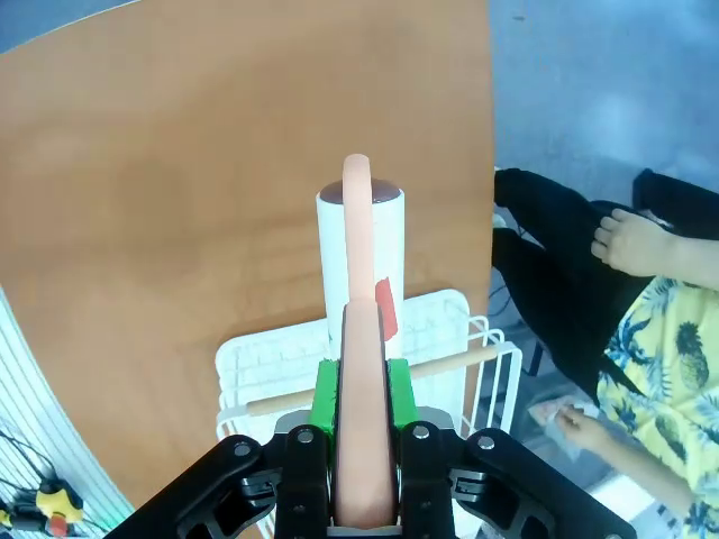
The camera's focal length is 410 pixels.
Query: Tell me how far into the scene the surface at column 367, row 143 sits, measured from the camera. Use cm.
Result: 39.8 cm
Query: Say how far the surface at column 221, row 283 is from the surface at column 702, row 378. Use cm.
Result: 65.3 cm
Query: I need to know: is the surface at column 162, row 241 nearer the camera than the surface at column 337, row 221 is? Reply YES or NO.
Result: NO
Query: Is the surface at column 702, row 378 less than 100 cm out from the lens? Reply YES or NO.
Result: YES
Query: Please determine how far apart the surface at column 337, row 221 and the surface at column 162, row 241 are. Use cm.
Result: 28.4 cm
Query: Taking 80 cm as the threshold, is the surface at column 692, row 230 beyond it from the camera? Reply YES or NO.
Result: YES
